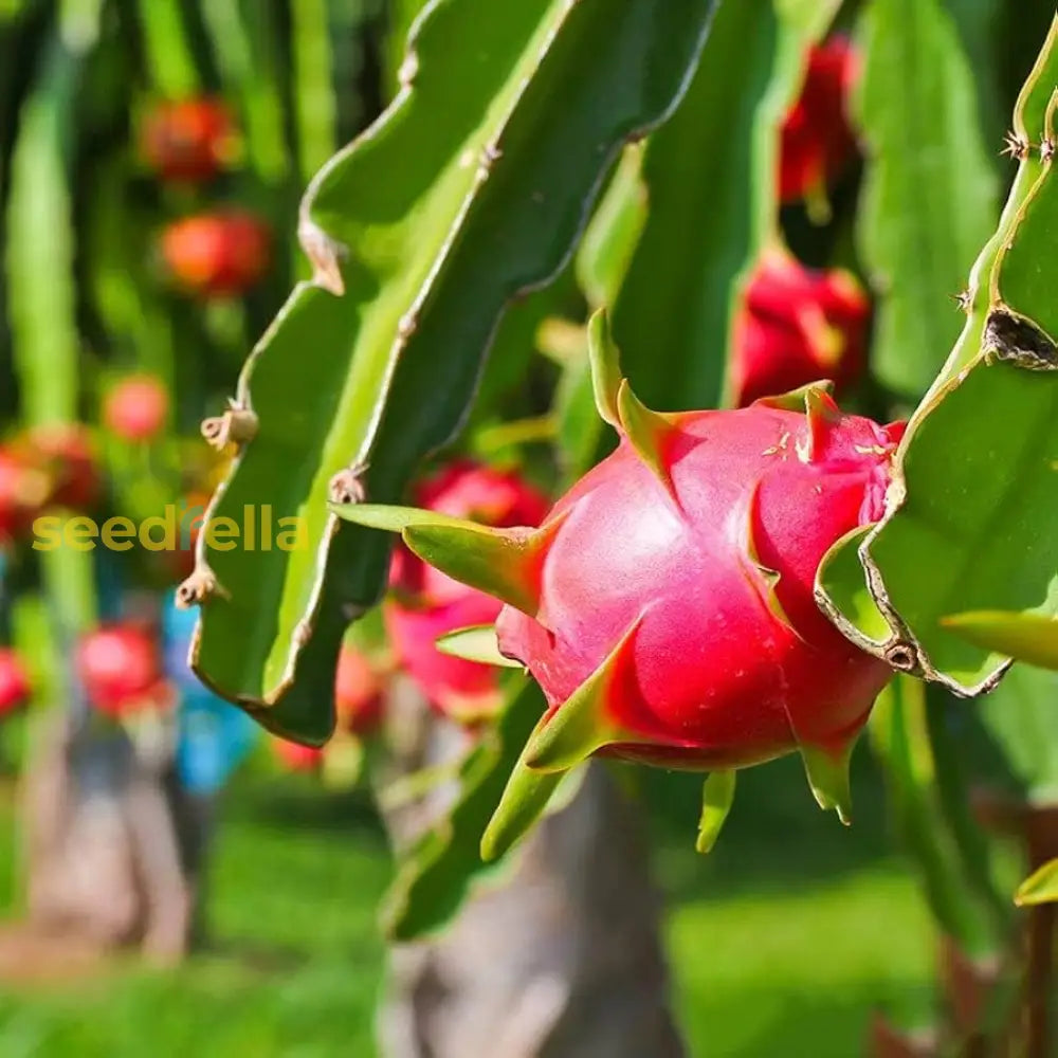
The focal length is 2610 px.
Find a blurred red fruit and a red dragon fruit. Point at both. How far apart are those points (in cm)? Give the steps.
Blurred red fruit: at (451, 598), depth: about 97.9 cm
Red dragon fruit: at (686, 587), depth: about 64.0 cm
Gap in the image plane: about 6.9 cm
Depth gap = 97.9 - 64.0 = 33.9 cm
Distance = sqrt(gap in the image plane^2 + depth gap^2) = sqrt(6.9^2 + 33.9^2) = 34.6 cm
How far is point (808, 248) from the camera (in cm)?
118.3
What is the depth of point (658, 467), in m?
0.654
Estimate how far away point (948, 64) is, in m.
0.986
